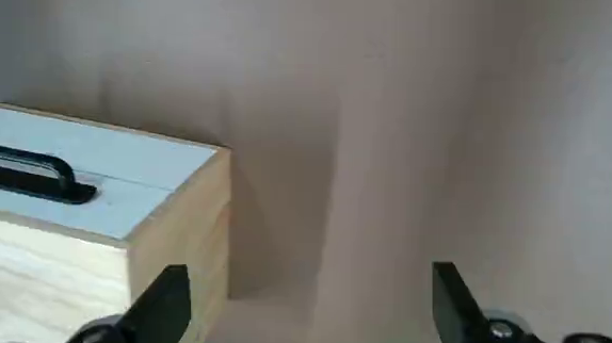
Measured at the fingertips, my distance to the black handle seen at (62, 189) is 0.343 metres.
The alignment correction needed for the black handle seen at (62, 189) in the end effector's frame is 0.253 metres left and 0.037 metres down.
